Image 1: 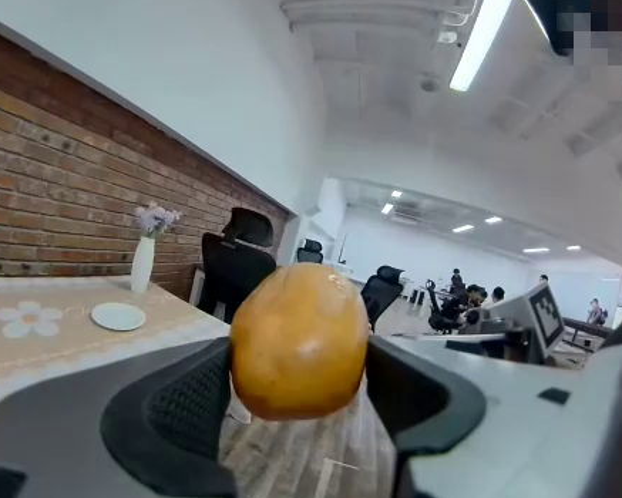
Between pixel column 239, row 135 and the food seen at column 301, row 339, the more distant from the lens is pixel column 239, row 135.
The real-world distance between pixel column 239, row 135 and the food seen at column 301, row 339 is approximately 148 centimeters.
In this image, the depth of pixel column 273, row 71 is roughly 134 centimeters.
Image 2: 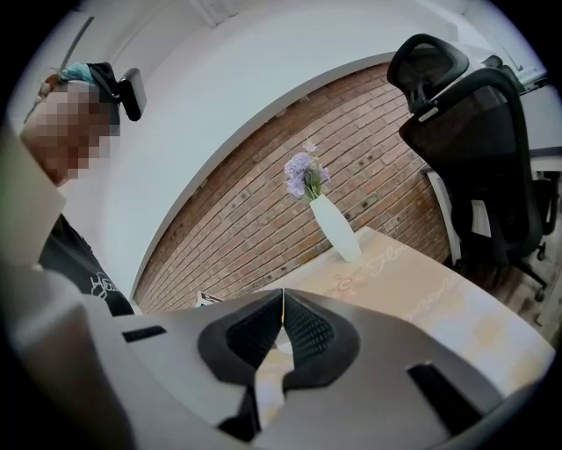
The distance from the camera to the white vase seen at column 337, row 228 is 34 centimeters.
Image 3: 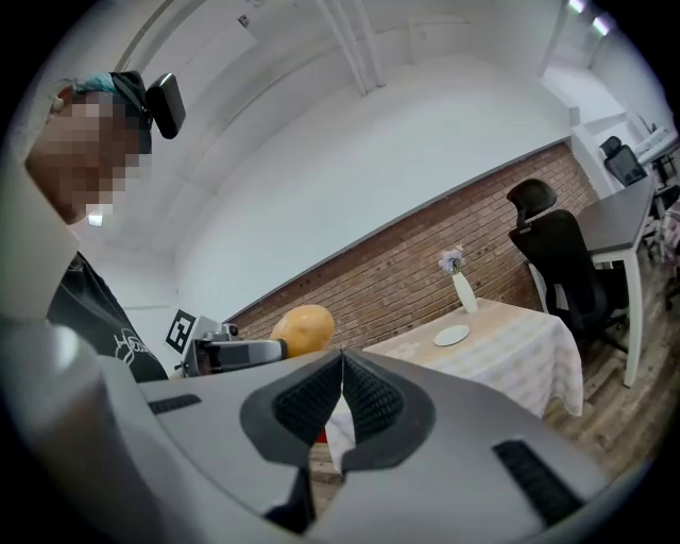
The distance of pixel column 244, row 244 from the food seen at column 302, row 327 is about 163 centimeters.
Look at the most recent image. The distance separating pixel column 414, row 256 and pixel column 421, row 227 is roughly 22 centimeters.
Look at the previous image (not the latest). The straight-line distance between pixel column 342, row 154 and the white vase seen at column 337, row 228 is 47 centimeters.
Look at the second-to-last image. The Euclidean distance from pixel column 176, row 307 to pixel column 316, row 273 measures 162 centimeters.
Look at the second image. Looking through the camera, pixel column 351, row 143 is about 58 centimeters away.
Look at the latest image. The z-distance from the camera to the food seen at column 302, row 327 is 17 centimeters.
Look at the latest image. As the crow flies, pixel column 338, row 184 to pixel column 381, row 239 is 54 centimeters.
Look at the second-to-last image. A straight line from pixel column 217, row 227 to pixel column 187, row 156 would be 45 centimeters long.
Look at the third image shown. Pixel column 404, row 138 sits 99 centimeters from the camera.
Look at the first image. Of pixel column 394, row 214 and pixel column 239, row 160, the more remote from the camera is pixel column 394, row 214.
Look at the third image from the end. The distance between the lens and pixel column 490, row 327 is 18 centimeters.
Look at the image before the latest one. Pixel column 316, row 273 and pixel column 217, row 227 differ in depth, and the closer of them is pixel column 316, row 273.
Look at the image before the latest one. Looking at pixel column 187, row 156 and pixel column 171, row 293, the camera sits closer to pixel column 187, row 156.
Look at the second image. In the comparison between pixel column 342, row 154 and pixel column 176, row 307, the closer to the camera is pixel column 342, row 154.
